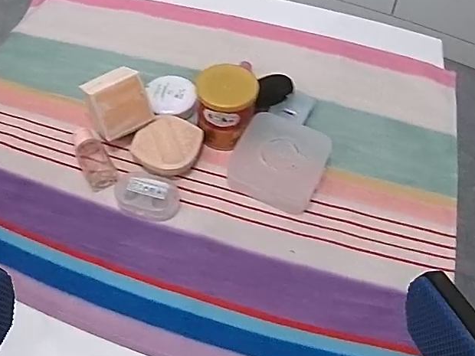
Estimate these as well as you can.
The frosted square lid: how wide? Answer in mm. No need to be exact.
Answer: 81
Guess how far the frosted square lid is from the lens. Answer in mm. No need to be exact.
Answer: 417
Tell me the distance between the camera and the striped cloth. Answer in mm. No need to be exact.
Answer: 362
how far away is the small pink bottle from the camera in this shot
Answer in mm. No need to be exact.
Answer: 432
